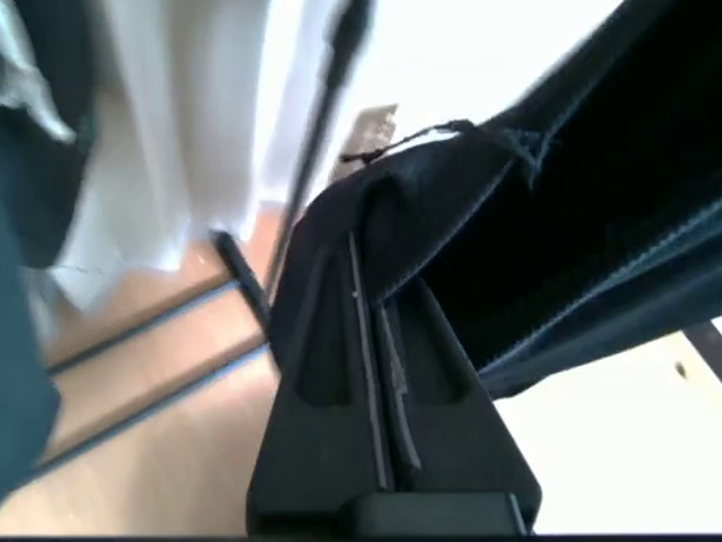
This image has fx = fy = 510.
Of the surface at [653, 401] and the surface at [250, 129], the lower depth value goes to the surface at [250, 129].
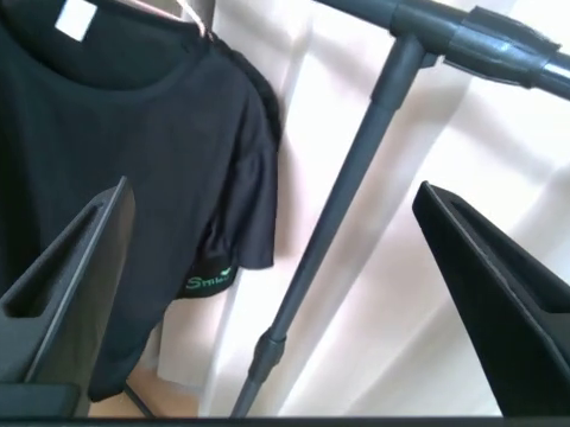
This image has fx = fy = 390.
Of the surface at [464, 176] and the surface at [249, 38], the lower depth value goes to the surface at [464, 176].
